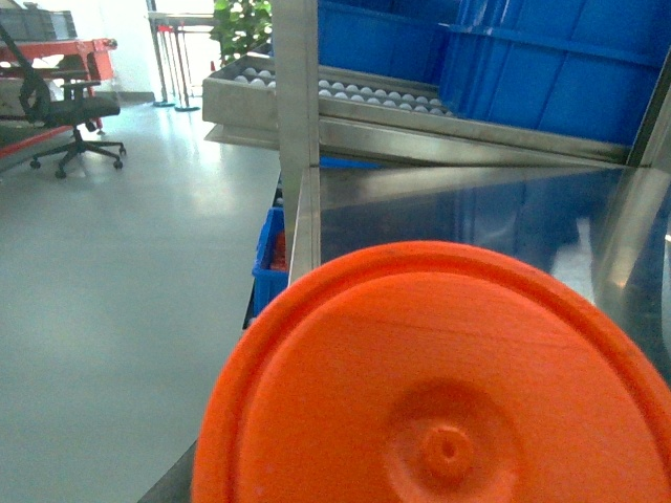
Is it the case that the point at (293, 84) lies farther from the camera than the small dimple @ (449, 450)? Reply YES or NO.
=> YES
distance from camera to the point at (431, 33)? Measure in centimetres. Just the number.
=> 113.9
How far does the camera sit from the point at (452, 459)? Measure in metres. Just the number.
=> 0.069
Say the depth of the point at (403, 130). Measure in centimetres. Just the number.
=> 72.9
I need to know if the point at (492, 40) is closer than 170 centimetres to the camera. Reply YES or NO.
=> YES
